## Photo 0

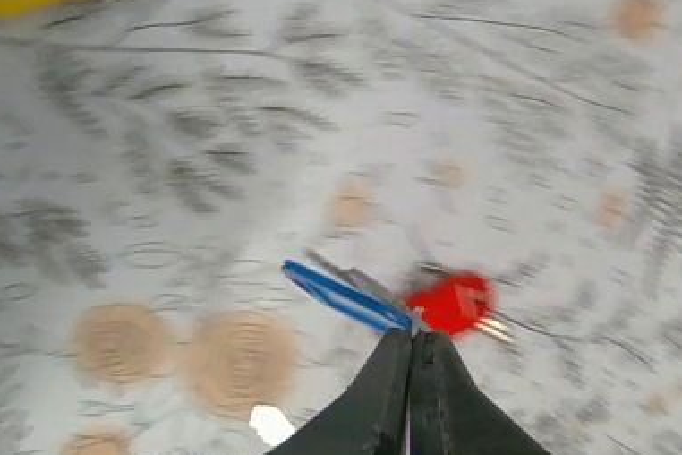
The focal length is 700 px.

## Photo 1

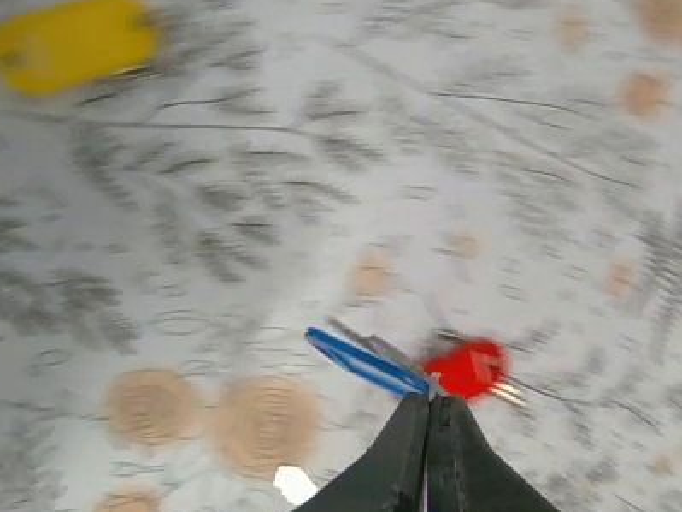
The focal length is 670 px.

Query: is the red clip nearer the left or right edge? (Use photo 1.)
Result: right
